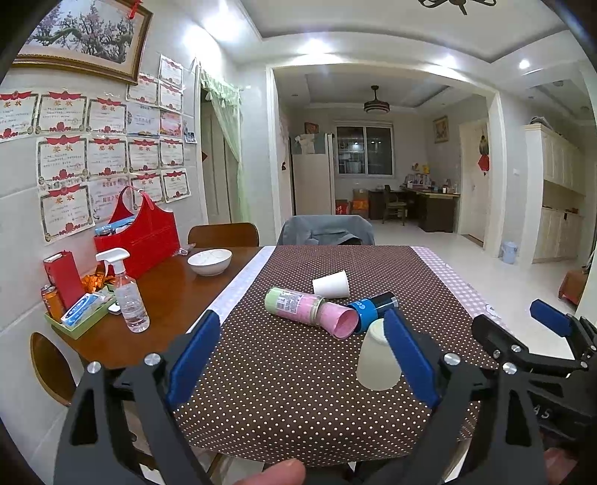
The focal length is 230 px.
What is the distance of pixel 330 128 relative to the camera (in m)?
4.56

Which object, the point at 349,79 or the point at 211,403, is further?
the point at 349,79

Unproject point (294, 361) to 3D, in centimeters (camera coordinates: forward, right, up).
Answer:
(38.3, -1.0, -20.1)

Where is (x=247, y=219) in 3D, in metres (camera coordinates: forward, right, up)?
(2.577, -0.606, 0.355)

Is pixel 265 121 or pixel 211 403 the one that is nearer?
pixel 211 403

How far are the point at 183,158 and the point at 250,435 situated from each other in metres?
1.59

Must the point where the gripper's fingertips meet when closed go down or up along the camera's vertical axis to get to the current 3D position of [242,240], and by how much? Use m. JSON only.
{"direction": "up", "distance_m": 0.087}

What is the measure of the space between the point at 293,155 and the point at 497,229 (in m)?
3.53

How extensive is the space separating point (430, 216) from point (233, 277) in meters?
3.87

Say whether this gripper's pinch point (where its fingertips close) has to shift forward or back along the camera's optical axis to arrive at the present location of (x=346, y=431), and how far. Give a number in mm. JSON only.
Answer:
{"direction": "forward", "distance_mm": 107}

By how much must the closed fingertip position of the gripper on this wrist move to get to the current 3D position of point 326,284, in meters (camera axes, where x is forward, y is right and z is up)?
(0.434, 0.065, -0.048)

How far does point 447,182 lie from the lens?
374.5 centimetres

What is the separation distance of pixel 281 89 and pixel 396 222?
3.32 meters

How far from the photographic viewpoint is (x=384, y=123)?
440.9 centimetres

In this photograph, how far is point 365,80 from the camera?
9.636 ft

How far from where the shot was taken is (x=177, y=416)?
249 mm

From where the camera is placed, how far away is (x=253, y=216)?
261.6 cm

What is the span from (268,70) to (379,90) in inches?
92.18

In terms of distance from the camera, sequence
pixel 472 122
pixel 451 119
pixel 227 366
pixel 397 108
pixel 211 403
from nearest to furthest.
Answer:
pixel 211 403 → pixel 227 366 → pixel 472 122 → pixel 451 119 → pixel 397 108

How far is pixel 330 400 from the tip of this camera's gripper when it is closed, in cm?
25.4

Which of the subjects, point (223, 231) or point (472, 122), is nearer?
point (223, 231)

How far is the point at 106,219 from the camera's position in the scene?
747 millimetres

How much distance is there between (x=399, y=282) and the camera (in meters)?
0.64

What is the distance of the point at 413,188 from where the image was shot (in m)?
4.39

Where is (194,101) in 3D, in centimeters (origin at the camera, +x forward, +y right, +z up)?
(136.2, -80.9, 114.9)

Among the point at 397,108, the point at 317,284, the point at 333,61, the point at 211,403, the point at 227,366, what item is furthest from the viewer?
the point at 397,108

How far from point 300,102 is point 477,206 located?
384.3cm
